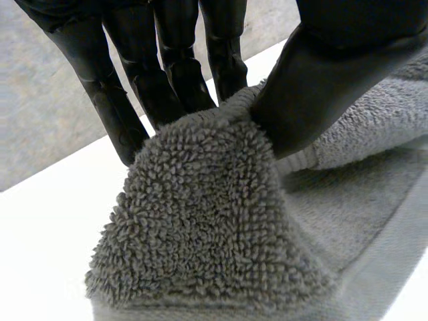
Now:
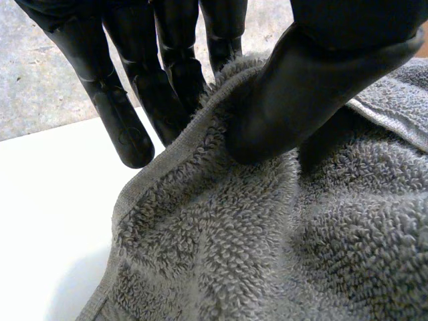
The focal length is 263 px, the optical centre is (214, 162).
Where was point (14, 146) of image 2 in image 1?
[98, 147]
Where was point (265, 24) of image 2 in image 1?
out of view
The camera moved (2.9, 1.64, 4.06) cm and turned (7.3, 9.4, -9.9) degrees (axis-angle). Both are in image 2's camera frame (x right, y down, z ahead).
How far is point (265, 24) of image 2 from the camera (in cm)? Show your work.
Match in image 1: out of view, so can't triangulate
Estimated depth: about 74.4 cm
